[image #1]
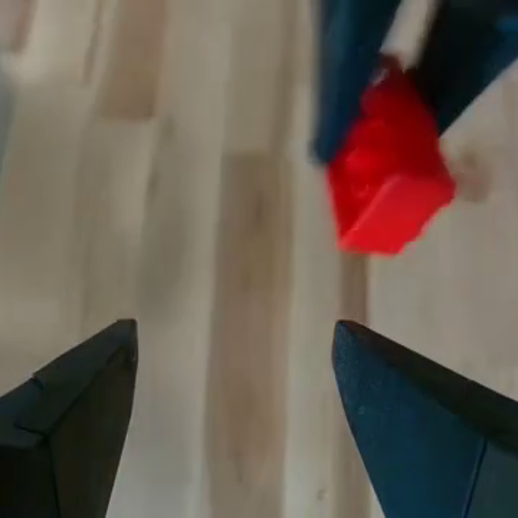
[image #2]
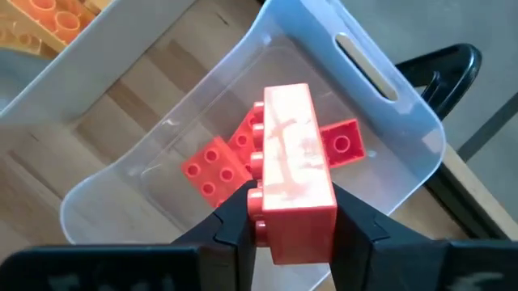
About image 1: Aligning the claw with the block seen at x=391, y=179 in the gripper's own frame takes 42 mm to the right and 34 mm up.
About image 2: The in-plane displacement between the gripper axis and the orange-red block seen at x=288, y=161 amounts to 3 mm to the left and 21 mm up.
